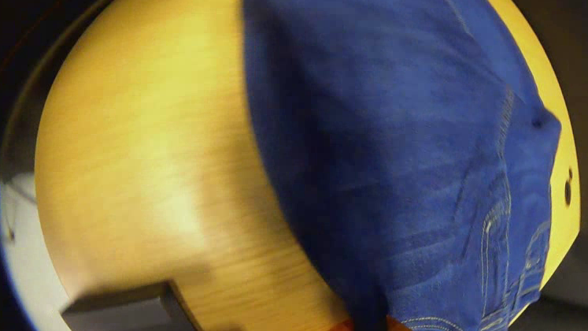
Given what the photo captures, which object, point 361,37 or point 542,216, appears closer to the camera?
point 361,37

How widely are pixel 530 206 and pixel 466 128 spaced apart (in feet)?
0.449

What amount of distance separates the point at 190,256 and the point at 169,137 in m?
0.056

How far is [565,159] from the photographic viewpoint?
0.815 feet

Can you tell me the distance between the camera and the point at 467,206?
12.5 cm

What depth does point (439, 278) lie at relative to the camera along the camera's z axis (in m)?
0.113

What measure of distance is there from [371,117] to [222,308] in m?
0.125

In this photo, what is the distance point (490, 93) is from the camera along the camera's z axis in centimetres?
14.7

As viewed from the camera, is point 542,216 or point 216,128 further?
point 542,216

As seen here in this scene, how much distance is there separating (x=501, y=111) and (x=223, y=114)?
0.202 m

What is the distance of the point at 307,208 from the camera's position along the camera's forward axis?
0.109m

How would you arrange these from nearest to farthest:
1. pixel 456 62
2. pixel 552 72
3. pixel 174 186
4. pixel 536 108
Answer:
pixel 174 186 → pixel 456 62 → pixel 536 108 → pixel 552 72

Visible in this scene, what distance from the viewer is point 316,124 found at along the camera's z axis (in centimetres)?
11.4

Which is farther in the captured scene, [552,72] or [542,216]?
[552,72]

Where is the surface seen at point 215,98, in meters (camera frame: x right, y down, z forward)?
(-0.037, -0.035, 0.108)

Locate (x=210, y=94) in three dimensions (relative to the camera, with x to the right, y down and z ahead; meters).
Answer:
(-0.040, -0.037, 0.107)

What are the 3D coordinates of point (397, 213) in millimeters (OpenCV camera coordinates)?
(51, 27, 115)

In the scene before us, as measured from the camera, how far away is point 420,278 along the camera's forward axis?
0.112 meters

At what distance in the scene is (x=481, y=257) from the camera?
0.123 meters

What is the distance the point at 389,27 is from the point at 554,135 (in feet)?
0.848

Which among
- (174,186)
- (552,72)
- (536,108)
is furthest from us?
(552,72)

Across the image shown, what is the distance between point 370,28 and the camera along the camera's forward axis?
0.411 feet

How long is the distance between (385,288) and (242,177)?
9.4 centimetres
